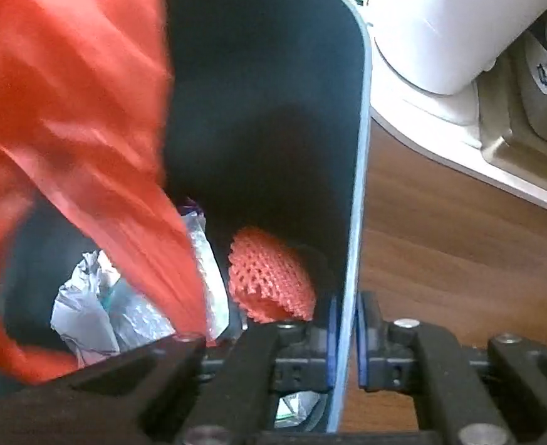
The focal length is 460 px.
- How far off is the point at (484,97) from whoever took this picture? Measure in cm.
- About 62.0 centimetres
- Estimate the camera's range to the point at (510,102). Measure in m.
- About 0.569 metres
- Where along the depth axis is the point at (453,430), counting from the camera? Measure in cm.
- About 5.6 centimetres
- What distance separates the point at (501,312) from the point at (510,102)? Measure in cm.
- About 28.1 centimetres
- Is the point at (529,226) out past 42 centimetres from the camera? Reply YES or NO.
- YES
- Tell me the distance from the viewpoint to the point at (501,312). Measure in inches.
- About 20.9 inches
